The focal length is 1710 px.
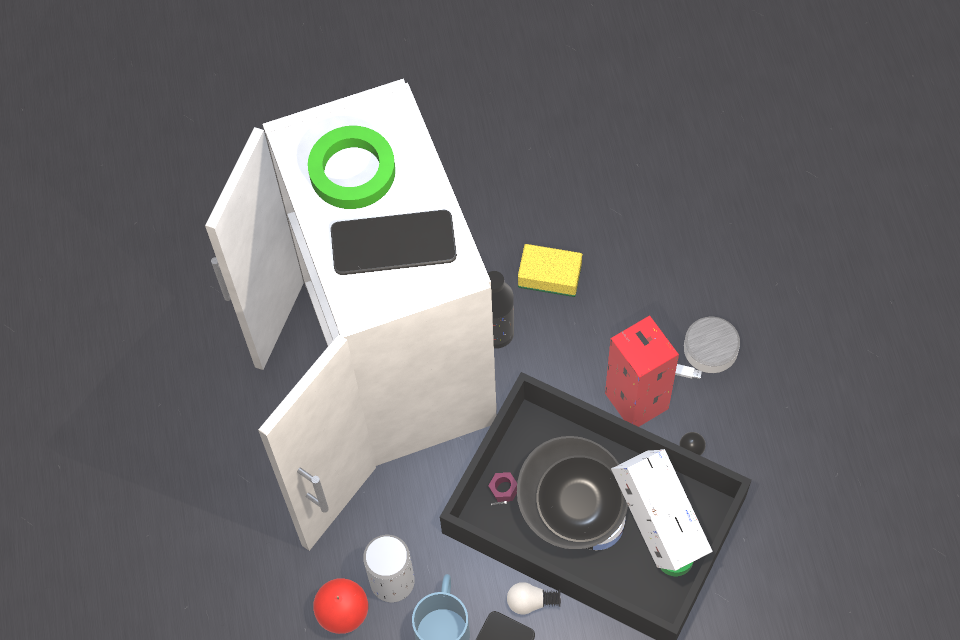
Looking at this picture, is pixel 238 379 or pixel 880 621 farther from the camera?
pixel 238 379

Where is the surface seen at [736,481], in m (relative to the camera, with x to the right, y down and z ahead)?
(0.377, 0.237, 2.507)

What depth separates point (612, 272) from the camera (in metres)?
2.741

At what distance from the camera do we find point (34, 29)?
2.977 m

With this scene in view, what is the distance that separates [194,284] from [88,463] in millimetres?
337

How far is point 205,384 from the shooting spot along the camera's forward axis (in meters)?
2.673

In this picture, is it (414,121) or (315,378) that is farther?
(414,121)

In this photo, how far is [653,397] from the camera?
254.6 cm

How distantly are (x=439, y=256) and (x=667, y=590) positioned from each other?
25.40 inches

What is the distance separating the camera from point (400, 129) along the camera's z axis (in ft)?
7.622

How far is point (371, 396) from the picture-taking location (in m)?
2.378

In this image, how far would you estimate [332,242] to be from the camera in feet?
7.352

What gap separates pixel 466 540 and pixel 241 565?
338 millimetres

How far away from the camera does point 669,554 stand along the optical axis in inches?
94.18

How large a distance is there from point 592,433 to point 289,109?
30.53 inches

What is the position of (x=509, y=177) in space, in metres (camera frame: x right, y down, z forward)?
(0.049, -0.236, 2.822)

